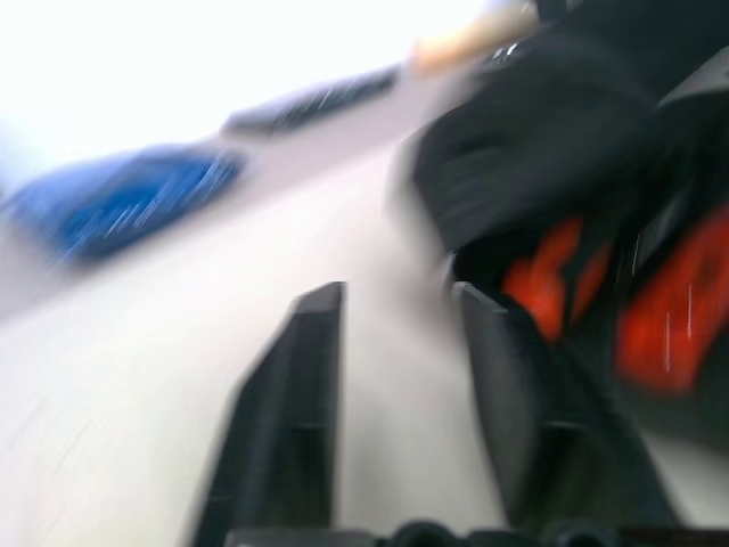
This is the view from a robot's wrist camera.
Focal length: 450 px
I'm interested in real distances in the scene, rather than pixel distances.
- how far the spot at x=93, y=212 from the spot at x=491, y=299
Reply in plain English.
- Looks like 30.2 centimeters.
- the spot at x=93, y=212 further from lens than the spot at x=491, y=299
- Yes
- Say which is nearer to the lens: the spot at x=416, y=423 or the spot at x=181, y=207. Reply in plain English.
- The spot at x=416, y=423 is nearer.
- Can you estimate how far the spot at x=137, y=182 is from the spot at x=321, y=347? Reply in plain English.
- It comes to 30.8 centimeters.
- What's the depth of the spot at x=137, y=182 in this frame? Reply in plain English.
- Roughly 32.6 centimeters from the viewpoint.
